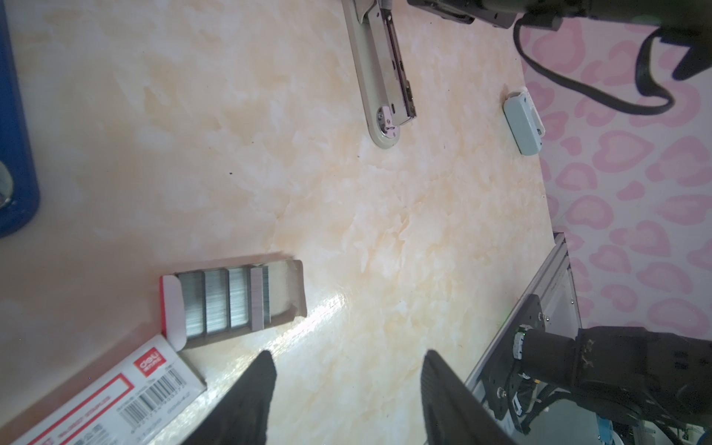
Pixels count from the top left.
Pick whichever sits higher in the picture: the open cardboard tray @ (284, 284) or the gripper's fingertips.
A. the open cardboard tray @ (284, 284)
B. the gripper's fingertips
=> A.
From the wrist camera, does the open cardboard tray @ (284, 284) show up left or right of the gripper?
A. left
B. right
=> A.
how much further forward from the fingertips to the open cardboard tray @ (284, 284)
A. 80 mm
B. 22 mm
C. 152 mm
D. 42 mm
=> A.
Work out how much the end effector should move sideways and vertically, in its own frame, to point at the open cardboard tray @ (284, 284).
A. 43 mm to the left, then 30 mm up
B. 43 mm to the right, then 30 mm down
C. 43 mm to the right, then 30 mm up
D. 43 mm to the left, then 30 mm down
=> D.
